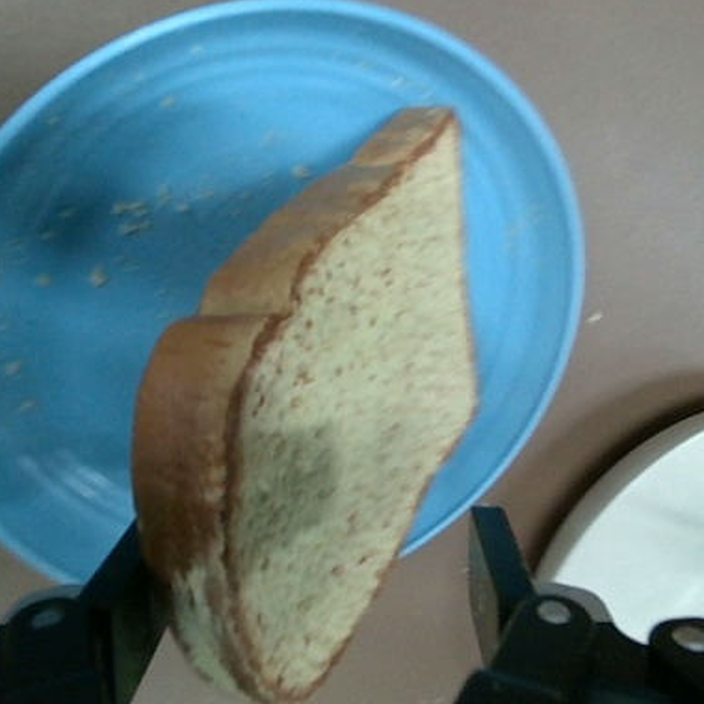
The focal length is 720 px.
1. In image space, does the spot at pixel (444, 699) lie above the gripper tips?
no
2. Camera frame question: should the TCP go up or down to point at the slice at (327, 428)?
up
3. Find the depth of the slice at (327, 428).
approx. 6.2 inches
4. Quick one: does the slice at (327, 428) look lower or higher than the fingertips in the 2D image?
higher
